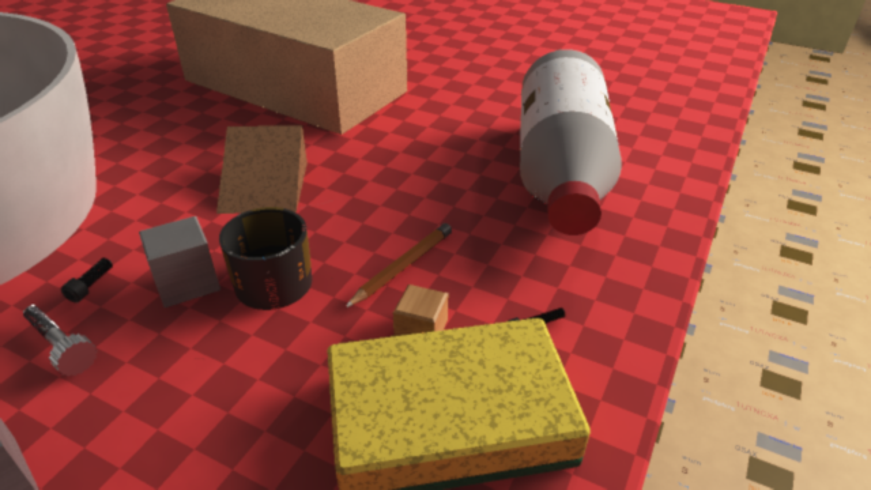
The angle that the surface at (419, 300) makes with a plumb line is 90°.
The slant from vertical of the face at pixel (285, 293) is 2°.
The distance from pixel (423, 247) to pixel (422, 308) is 6.9 cm.
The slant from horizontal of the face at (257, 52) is 90°.
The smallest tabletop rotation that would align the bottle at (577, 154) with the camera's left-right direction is 84°.
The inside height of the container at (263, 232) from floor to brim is 3.1 cm.
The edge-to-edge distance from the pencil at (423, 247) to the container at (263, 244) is 2.8 cm.
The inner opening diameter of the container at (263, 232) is 4.2 cm.
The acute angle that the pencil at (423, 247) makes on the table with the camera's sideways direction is 51°.
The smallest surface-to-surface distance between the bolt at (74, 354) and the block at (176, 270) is 4.0 cm.
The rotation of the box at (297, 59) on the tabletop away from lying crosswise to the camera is 32°.
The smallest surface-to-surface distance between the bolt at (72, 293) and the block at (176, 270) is 2.6 cm.
